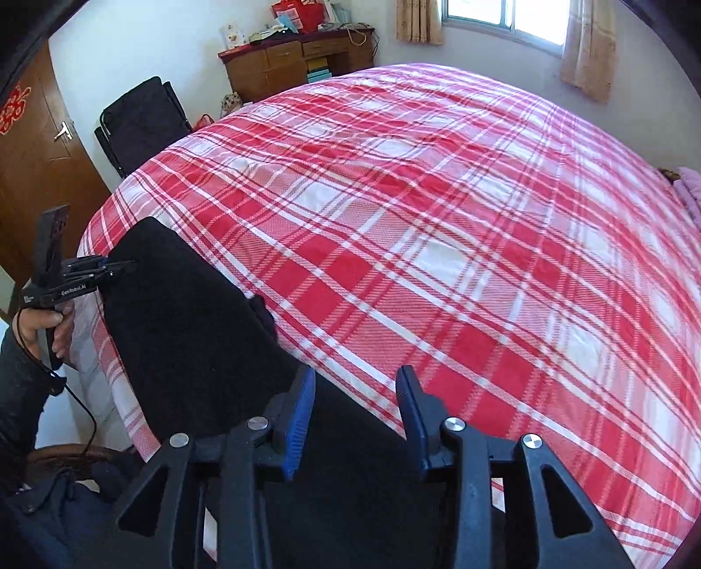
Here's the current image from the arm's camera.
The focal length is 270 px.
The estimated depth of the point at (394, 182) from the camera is 11.9 inches.
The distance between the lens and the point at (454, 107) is 18.5 inches.
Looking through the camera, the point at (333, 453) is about 6.0 inches away.
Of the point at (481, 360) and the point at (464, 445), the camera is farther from the point at (481, 360).
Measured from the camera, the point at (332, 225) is 10.7 inches away.
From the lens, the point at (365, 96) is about 19.8 inches away.
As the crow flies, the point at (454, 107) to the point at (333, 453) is 26.6 inches.
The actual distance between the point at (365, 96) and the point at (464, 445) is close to 27.1 inches.
